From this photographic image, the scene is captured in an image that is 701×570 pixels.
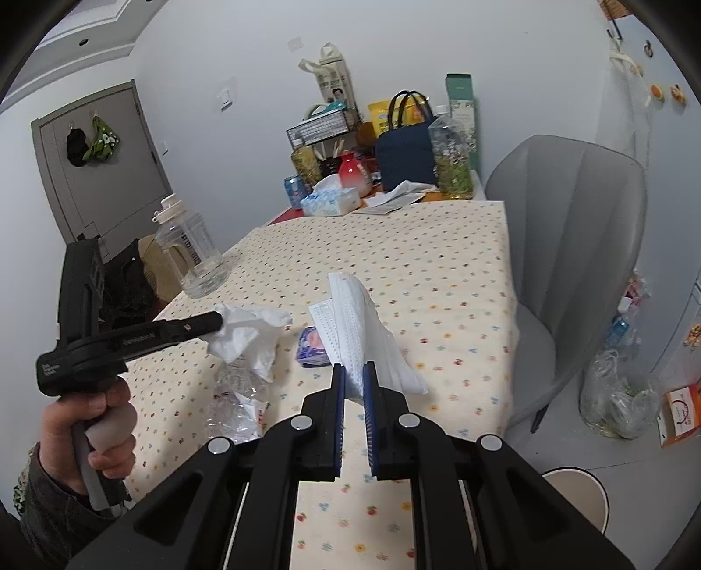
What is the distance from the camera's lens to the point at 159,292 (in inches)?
26.70

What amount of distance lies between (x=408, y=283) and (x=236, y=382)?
250 mm

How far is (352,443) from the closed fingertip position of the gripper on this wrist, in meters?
0.11

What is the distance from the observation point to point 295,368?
0.29 m

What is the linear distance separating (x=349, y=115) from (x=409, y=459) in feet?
3.39

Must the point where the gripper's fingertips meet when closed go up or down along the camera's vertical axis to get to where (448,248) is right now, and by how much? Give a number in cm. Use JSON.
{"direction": "up", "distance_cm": 12.0}

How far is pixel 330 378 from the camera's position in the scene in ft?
0.88

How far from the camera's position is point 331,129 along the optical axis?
32.61 inches

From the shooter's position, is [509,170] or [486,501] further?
[509,170]

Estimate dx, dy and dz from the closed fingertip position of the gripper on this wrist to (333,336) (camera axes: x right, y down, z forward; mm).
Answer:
(-11, -16, 20)

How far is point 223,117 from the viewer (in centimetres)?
104.2

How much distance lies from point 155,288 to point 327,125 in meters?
0.81

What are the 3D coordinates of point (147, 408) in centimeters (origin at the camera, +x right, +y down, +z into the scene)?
(-29.9, 15.9, 28.8)

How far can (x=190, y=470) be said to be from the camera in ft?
0.17

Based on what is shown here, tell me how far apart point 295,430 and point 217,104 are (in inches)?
61.58

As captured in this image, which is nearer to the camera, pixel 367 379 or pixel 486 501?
pixel 486 501

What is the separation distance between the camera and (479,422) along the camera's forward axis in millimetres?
186

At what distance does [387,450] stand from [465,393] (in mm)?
171

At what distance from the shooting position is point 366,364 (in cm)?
12.0

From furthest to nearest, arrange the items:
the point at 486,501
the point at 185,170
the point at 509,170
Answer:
the point at 185,170 > the point at 509,170 > the point at 486,501

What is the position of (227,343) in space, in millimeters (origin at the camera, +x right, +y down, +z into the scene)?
(-116, 40, 233)

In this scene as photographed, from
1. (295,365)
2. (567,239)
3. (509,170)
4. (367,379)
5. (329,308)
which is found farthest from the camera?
(509,170)

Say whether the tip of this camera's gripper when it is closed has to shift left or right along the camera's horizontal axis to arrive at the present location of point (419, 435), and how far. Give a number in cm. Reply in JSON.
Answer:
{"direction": "right", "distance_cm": 2.0}

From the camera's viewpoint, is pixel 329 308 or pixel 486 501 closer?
pixel 486 501

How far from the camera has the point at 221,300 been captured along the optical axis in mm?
478

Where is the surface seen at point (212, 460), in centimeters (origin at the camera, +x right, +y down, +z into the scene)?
(-3.7, 4.3, 5.6)

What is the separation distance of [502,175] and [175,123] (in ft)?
5.82
